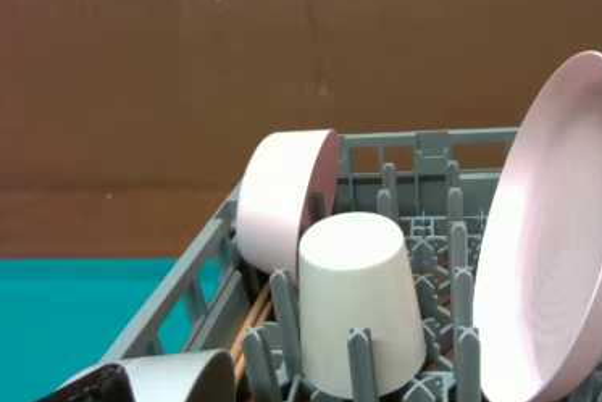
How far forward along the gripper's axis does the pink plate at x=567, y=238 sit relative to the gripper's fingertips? ~186mm
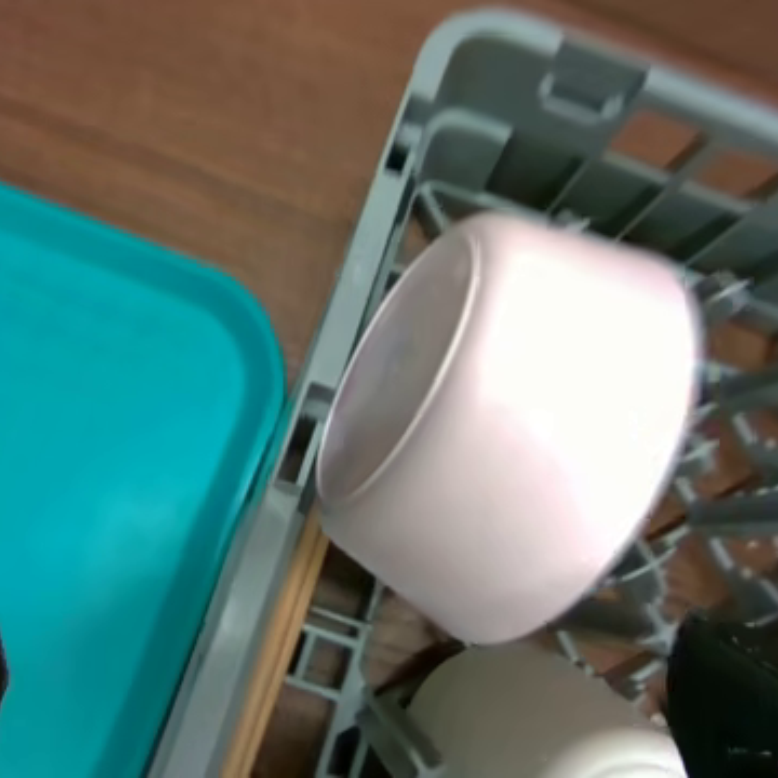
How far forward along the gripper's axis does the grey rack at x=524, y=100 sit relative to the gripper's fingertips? ~187mm
